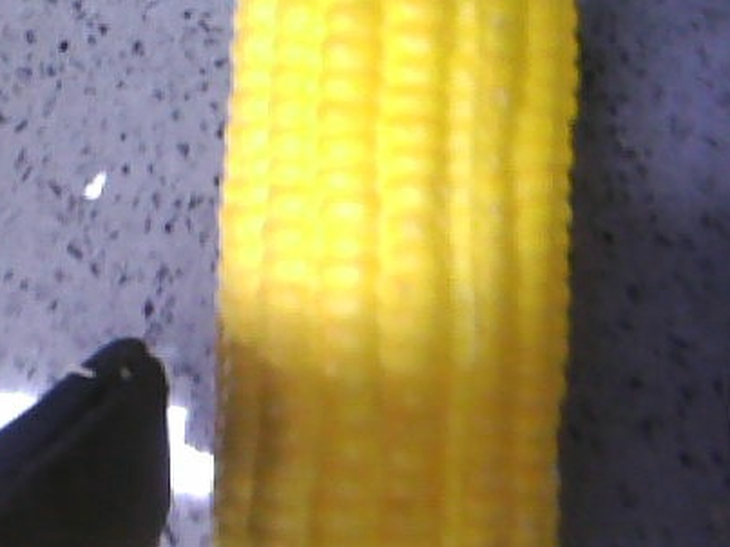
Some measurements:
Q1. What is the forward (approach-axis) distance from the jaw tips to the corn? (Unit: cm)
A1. 0.6 cm

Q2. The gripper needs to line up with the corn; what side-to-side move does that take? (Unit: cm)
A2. left by 0.9 cm

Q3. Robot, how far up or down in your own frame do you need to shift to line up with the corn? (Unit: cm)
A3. up by 2.4 cm

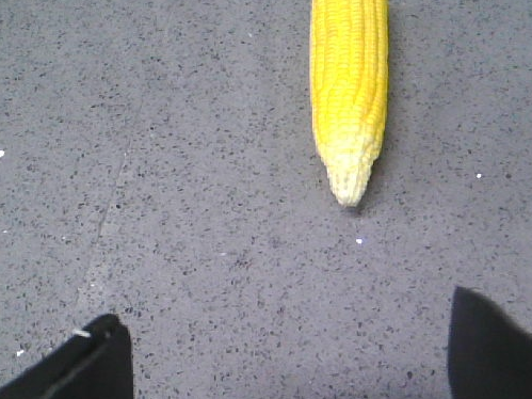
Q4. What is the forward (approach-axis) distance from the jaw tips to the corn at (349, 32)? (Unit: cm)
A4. 24.1 cm

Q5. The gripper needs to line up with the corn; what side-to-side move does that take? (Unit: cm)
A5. right by 3.5 cm

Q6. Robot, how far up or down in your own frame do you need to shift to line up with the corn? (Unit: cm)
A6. up by 5.6 cm

